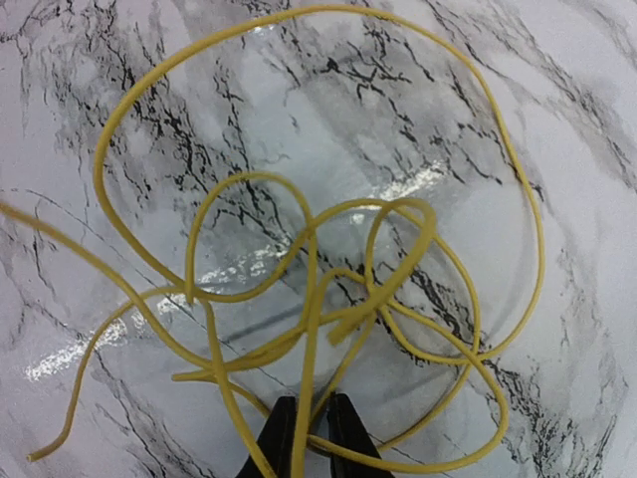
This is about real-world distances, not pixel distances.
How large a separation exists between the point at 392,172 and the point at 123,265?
0.09 meters

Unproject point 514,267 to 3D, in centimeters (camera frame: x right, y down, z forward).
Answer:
(6.3, 0.9, 9.3)

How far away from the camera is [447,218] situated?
9.4cm

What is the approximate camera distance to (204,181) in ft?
0.31

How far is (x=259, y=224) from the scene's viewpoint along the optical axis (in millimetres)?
95

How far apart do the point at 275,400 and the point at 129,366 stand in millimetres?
49

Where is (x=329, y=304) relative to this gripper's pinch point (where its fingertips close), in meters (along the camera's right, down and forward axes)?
(0.004, -0.033, 0.001)

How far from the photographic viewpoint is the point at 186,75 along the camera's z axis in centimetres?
9.6

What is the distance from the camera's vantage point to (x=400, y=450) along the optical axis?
3.70 inches

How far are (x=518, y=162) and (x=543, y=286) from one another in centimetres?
4.1

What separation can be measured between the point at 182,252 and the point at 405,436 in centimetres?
9.0

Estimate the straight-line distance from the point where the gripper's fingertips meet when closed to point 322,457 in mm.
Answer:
19

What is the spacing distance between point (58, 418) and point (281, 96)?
0.479ft

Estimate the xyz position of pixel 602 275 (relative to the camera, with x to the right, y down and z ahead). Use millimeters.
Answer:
(105, 14, 92)

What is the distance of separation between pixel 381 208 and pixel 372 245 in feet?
0.04

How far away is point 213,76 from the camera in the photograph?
0.10 m

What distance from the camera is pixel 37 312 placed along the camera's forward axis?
9.8 centimetres

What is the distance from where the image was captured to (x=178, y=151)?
0.314ft

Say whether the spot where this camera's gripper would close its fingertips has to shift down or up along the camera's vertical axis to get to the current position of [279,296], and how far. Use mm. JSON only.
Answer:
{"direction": "up", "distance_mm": 35}

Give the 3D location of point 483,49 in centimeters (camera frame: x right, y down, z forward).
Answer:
(5.8, -6.3, 9.3)

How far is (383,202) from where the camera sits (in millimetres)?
94

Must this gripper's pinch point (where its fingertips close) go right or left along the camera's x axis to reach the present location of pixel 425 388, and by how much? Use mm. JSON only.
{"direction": "right", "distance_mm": 34}
